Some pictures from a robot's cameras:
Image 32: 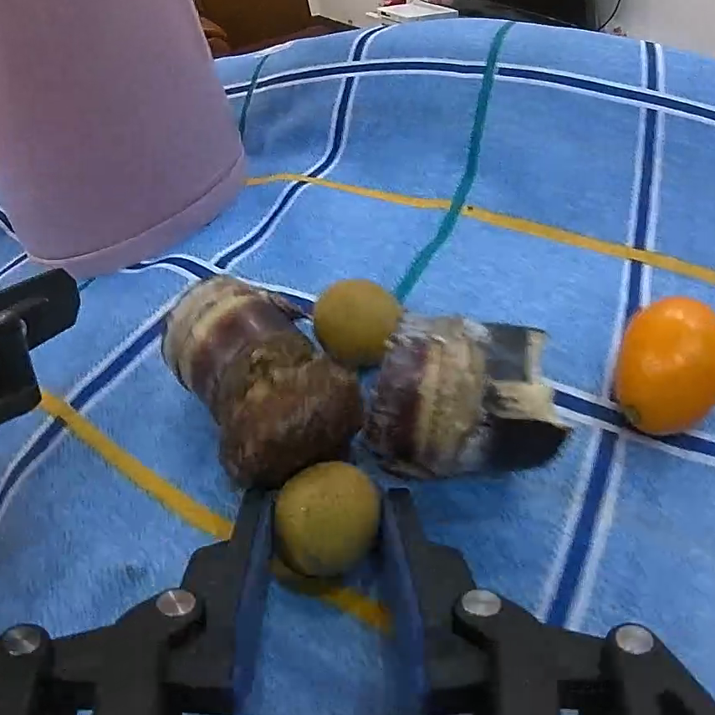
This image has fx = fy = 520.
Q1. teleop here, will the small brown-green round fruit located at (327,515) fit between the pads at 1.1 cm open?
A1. No.

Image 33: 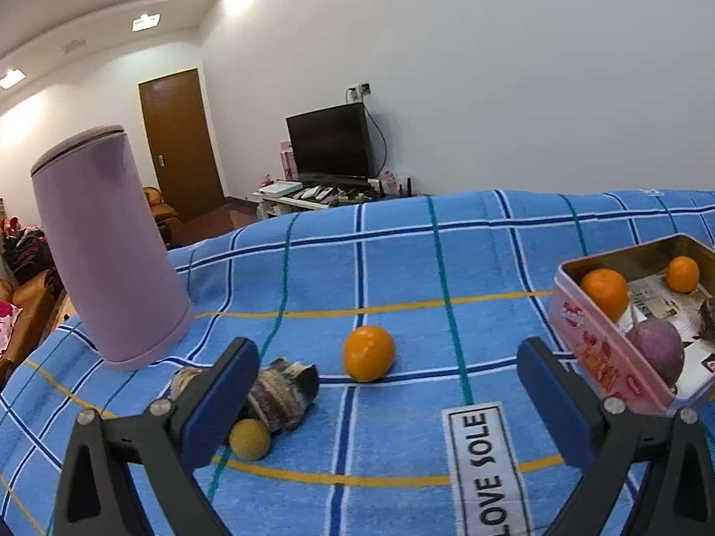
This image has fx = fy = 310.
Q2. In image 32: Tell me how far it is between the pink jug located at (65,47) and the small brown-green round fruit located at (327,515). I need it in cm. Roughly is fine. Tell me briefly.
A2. It comes to 20 cm.

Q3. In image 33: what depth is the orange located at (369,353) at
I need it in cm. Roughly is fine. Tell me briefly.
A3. 20 cm, roughly.

